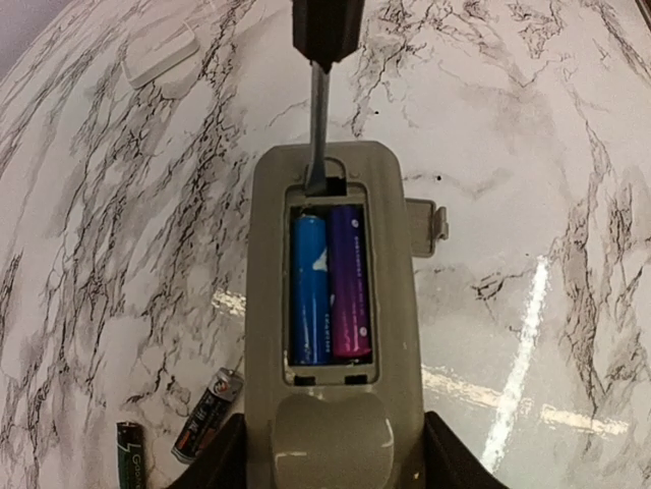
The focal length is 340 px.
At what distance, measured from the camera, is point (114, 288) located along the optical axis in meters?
0.142

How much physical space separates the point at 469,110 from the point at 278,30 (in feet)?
0.431

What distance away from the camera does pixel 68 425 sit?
121 mm

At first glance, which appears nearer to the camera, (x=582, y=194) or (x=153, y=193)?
(x=582, y=194)

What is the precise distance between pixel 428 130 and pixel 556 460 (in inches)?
5.93

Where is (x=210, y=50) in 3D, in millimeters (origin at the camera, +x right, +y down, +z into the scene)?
(-80, -132, 191)

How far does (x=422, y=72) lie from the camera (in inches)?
6.33

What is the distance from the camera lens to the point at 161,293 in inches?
5.41

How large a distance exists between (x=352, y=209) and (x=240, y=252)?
0.196ft

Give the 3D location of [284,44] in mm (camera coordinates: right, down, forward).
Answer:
(-29, -126, 182)

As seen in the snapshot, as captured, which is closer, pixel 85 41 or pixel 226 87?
pixel 226 87

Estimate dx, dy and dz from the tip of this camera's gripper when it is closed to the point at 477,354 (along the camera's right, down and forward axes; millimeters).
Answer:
(52, -16, 21)

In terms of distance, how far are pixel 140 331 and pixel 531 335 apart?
0.161 metres

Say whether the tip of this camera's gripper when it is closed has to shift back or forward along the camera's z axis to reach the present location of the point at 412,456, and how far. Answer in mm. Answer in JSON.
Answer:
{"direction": "back", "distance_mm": 18}

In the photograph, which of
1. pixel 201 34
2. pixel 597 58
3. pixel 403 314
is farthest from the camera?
pixel 201 34

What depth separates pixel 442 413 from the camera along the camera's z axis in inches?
4.29

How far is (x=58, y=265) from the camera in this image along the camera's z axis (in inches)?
5.98

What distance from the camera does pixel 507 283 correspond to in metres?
0.121

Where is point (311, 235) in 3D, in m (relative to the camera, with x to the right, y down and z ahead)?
(-0.006, -0.005, 0.097)

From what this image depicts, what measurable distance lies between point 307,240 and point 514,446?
10.5 centimetres

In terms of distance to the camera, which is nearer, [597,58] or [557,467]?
[557,467]

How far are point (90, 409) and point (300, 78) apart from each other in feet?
0.650

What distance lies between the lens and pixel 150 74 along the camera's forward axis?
18.6 centimetres

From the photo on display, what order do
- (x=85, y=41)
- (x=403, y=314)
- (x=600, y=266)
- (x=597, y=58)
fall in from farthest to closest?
1. (x=85, y=41)
2. (x=597, y=58)
3. (x=600, y=266)
4. (x=403, y=314)

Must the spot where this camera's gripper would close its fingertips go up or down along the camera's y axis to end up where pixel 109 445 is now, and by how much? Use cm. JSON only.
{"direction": "down", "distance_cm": 3.5}

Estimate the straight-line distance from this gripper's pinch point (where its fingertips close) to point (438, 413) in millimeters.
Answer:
41

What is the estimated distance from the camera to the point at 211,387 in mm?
113
